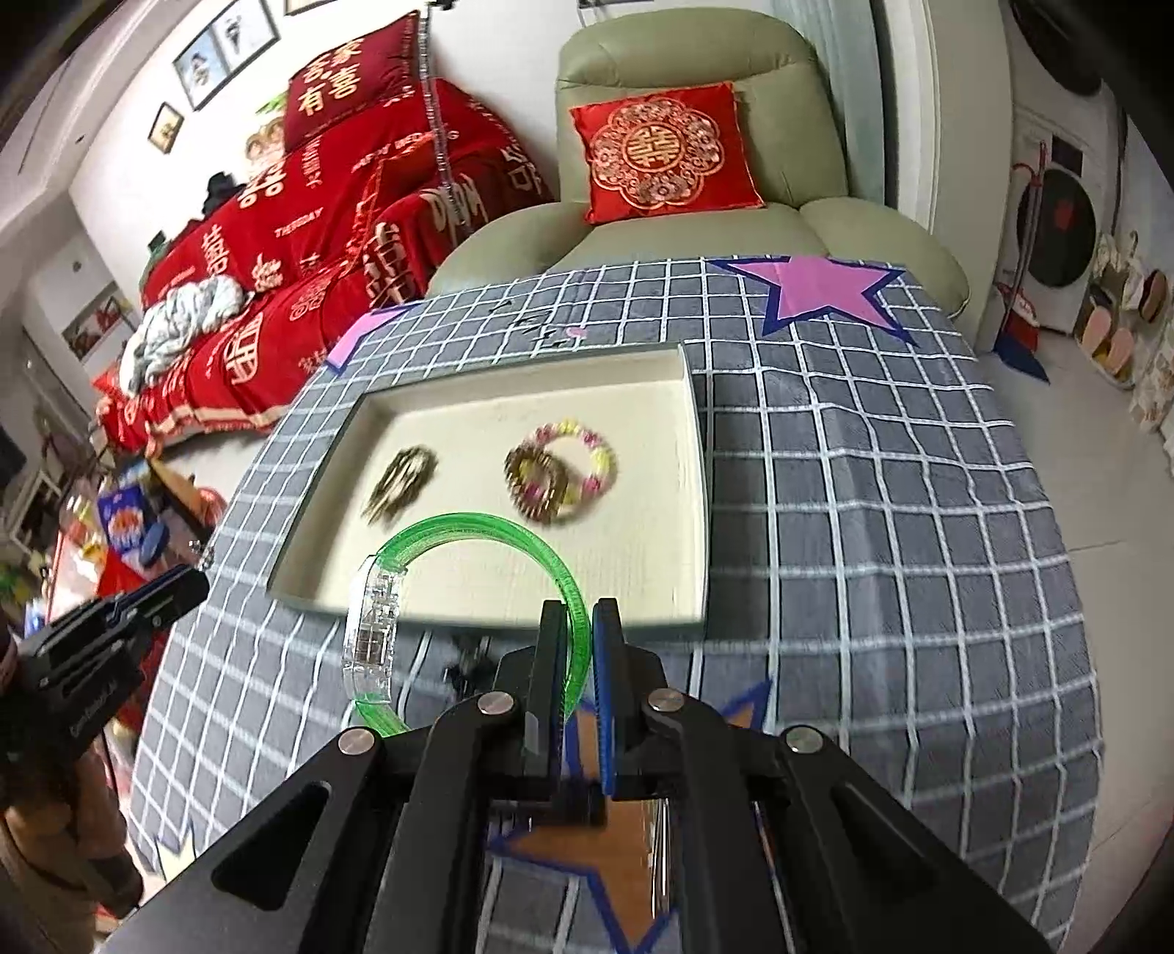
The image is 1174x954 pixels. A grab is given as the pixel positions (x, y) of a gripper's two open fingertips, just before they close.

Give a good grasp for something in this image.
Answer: [[378, 473], [431, 494]]

